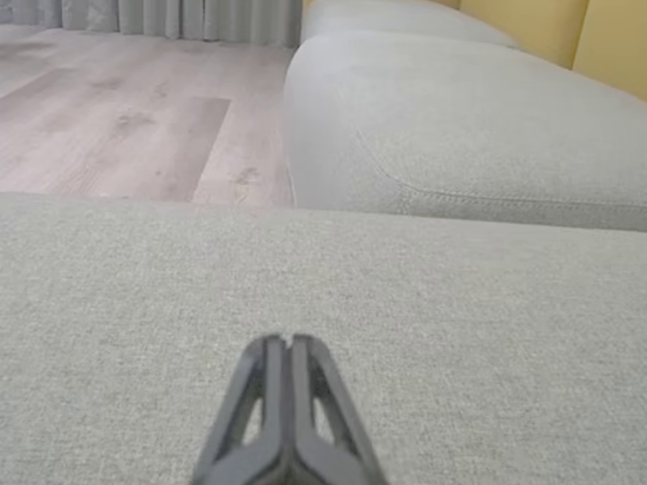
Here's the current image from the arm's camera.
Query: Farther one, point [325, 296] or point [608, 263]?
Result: point [608, 263]
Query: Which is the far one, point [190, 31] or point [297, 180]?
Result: point [190, 31]
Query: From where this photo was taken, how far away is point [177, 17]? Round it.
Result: 3.6 m
